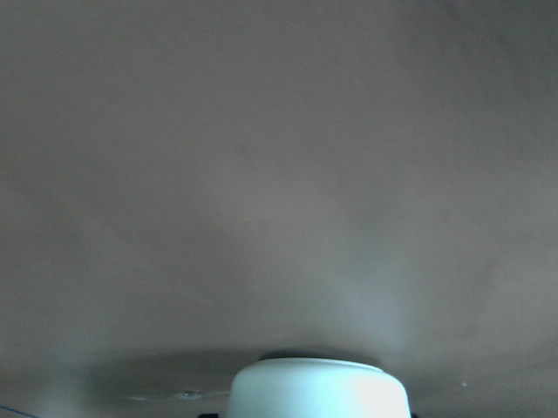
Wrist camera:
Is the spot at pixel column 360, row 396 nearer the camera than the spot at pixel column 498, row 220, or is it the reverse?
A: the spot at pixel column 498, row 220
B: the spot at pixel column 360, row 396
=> A: the spot at pixel column 498, row 220
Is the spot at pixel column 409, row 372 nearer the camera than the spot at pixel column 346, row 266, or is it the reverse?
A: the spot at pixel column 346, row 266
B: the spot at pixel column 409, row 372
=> A: the spot at pixel column 346, row 266
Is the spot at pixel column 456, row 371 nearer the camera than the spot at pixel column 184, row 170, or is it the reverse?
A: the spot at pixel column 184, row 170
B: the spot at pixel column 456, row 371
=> A: the spot at pixel column 184, row 170
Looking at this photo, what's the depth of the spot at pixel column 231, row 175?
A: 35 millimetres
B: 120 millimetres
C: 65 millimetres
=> C: 65 millimetres
